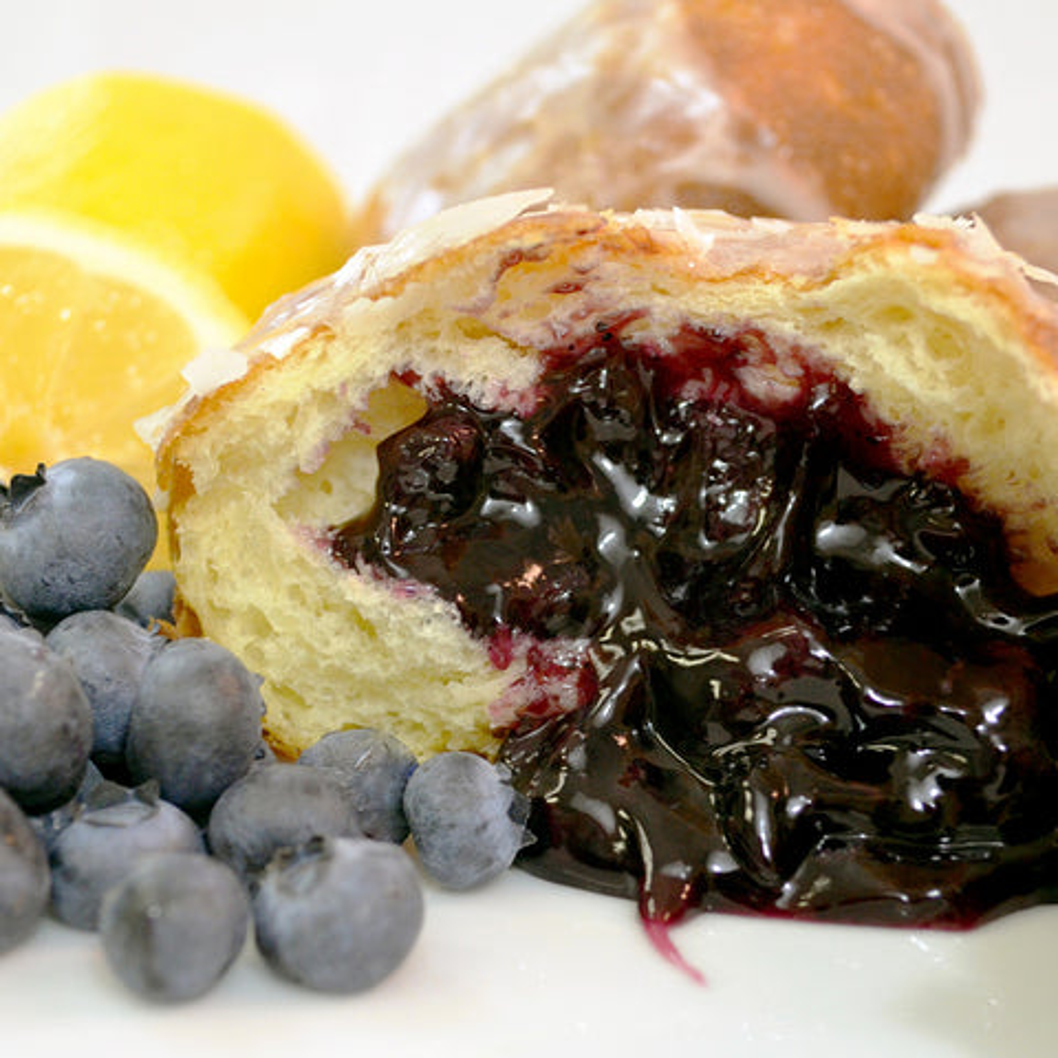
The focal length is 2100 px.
the blueberry at (195,724) - width: 1.4 centimetres
the blueberry at (195,724) depth estimate: 17.9 centimetres
